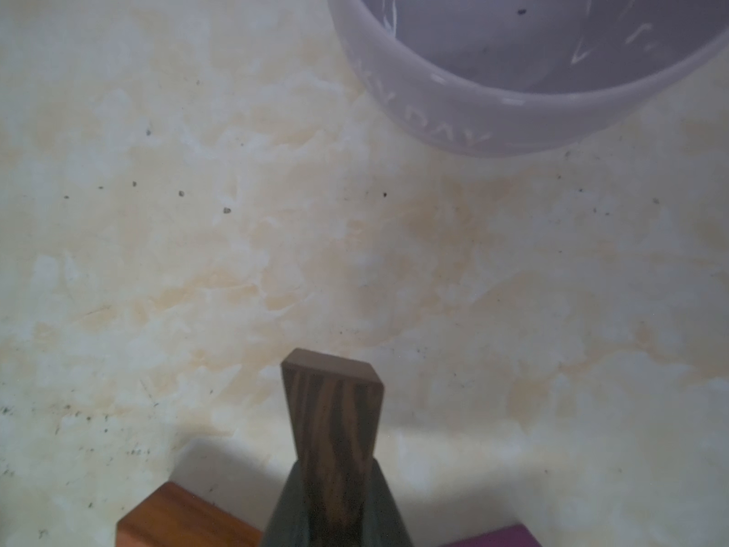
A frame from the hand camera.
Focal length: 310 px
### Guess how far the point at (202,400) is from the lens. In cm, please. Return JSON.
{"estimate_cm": 12.8}

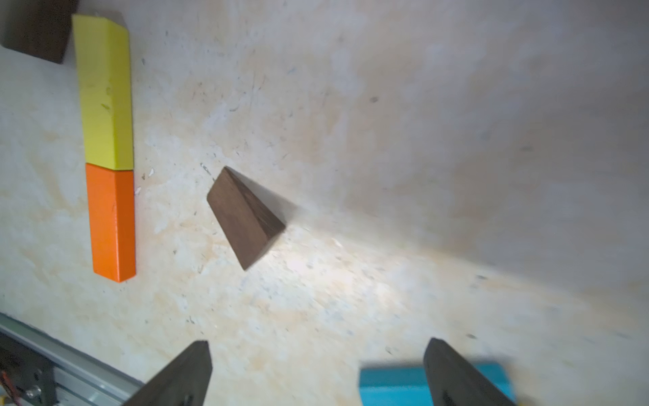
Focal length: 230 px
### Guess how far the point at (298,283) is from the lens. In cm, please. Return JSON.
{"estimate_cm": 16.1}

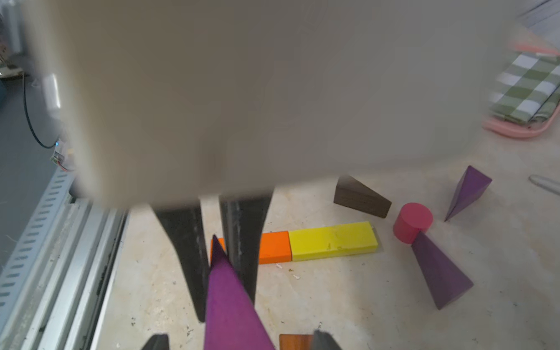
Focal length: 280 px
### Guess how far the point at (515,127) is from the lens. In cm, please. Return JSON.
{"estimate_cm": 41.8}

